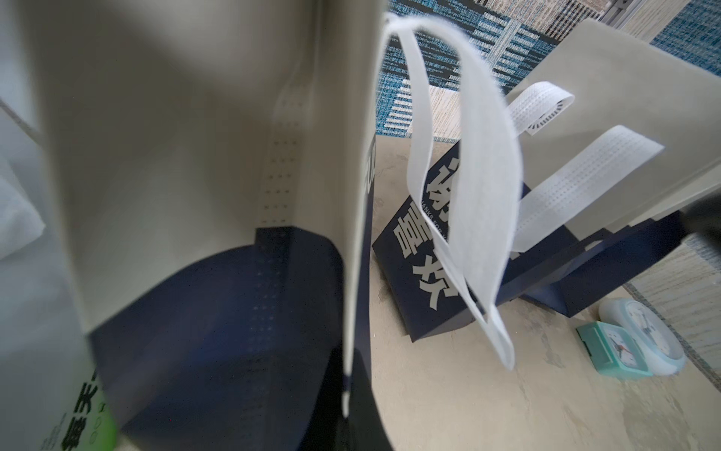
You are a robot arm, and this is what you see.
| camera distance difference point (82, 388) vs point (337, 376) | 6.3 cm |
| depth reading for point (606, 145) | 14.7 cm |
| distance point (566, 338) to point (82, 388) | 52.5 cm |
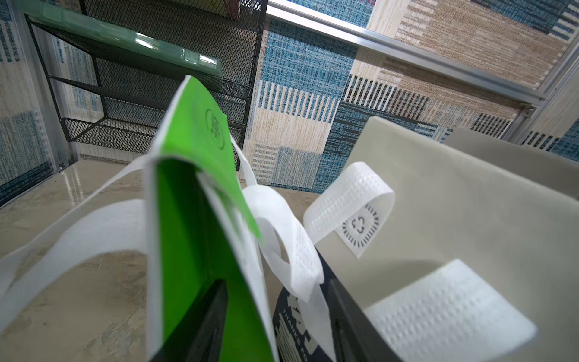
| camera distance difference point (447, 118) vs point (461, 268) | 51.1 cm |
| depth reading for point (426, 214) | 10.3 cm |
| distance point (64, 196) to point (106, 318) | 27.0 cm |
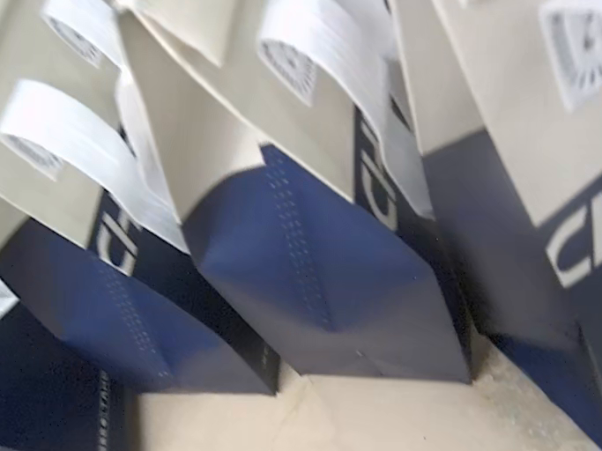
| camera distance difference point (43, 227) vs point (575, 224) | 7.6 cm |
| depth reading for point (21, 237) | 24.4 cm |
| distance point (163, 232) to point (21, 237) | 6.0 cm |
